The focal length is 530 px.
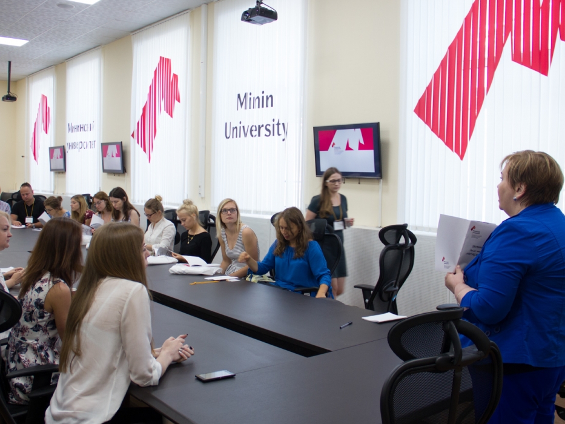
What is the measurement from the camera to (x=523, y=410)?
164cm

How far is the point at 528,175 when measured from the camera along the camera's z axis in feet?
5.58

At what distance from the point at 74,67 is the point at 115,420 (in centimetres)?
1012

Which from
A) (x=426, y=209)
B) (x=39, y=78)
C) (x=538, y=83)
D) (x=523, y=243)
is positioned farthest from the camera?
(x=39, y=78)

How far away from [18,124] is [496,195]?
1279 centimetres

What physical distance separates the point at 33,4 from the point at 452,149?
595 cm

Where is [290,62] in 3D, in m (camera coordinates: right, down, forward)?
(0.09, -1.70, 5.97)

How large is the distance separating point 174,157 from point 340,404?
6.66 m

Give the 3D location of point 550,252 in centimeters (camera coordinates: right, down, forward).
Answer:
(82, 12, 162)

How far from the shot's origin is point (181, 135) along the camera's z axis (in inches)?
306

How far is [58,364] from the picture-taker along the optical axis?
2.04 meters

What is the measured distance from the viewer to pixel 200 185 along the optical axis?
24.4 feet

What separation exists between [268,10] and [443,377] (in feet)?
14.9

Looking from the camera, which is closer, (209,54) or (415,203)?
(415,203)

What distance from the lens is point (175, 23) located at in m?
7.75

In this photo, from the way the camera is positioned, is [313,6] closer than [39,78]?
Yes

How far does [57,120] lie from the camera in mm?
11523

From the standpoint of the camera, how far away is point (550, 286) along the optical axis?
5.38 feet

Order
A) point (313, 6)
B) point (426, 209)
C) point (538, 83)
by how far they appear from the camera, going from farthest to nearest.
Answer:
point (313, 6) > point (426, 209) > point (538, 83)

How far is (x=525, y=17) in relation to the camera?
4.10 meters

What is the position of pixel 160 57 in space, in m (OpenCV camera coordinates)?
(-1.88, -2.38, 8.10)

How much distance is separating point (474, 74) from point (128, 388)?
150 inches

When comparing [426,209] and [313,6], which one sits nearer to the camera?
[426,209]
